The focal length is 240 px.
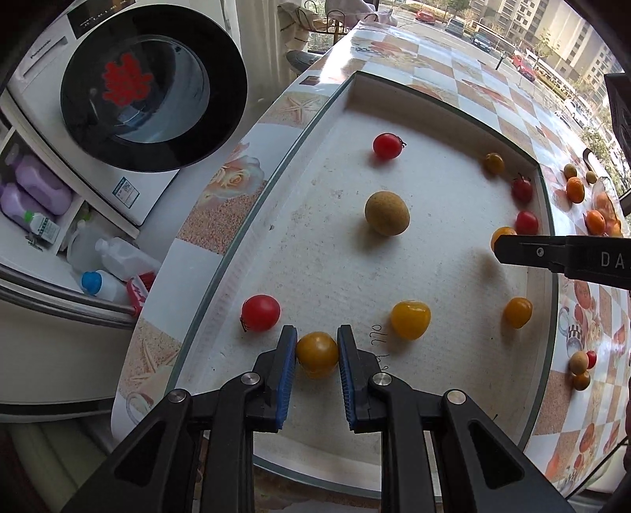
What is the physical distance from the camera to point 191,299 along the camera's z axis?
0.140 meters

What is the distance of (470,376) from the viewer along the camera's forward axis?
12.5 centimetres

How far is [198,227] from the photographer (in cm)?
15.6

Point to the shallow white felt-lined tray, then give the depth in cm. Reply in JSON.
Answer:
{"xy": [394, 268], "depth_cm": 14.5}

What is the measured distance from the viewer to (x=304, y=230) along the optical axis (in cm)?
15.2

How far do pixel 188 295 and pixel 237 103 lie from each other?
46.7 cm

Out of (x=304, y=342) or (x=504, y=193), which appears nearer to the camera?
(x=304, y=342)

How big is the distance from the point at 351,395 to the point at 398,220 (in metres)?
0.099

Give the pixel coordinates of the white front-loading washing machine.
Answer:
(130, 91)

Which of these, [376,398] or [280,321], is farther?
[280,321]

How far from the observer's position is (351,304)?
13.8 cm

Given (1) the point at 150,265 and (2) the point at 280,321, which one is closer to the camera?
(2) the point at 280,321

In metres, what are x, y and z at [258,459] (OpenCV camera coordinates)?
(-0.028, 0.090, 0.088)

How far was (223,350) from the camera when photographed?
5.05 inches

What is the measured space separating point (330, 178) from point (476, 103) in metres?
0.278

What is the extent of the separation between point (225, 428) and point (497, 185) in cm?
26.1

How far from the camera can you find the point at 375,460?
0.359ft

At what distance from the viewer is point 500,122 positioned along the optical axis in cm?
21.9

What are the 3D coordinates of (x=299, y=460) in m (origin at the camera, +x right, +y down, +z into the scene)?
(-0.010, 0.104, 0.102)
